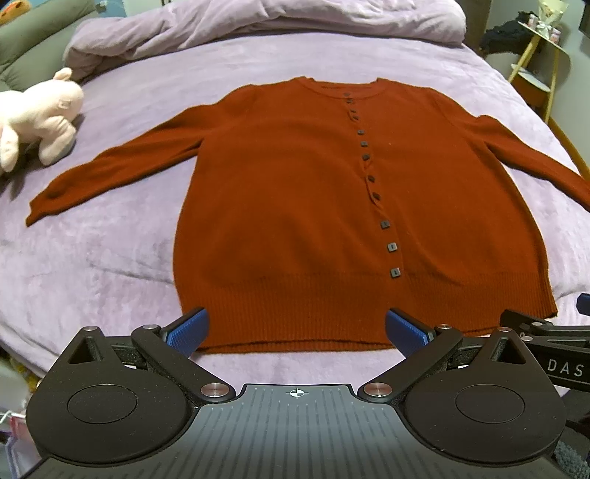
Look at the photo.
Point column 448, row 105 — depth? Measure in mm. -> 446mm
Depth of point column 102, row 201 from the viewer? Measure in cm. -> 35.9cm
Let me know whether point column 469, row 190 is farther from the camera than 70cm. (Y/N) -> N
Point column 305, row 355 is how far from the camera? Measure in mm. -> 252mm
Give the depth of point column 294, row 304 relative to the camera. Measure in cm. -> 27.1cm
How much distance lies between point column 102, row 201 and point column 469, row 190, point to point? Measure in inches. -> 21.8in
